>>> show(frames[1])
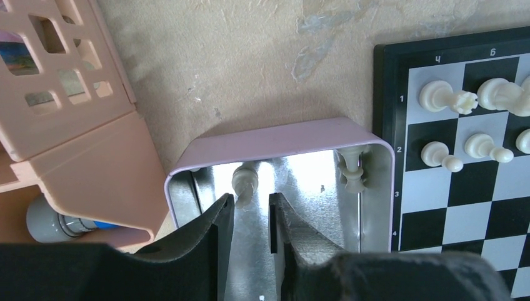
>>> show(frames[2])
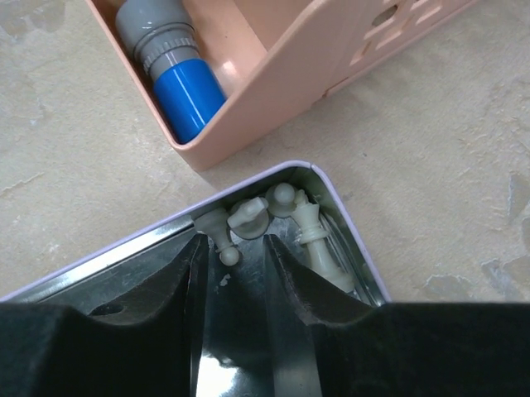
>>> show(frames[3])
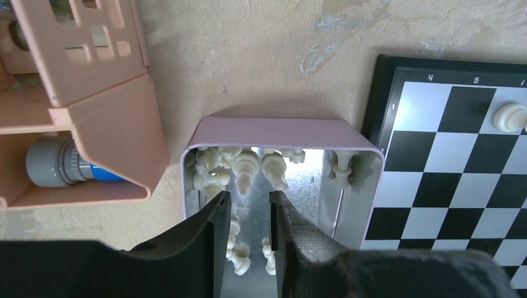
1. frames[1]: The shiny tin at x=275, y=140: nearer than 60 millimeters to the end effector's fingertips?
Yes.
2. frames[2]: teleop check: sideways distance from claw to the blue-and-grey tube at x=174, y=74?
Left 24 millimeters.
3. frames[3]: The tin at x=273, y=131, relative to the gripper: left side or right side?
Right.
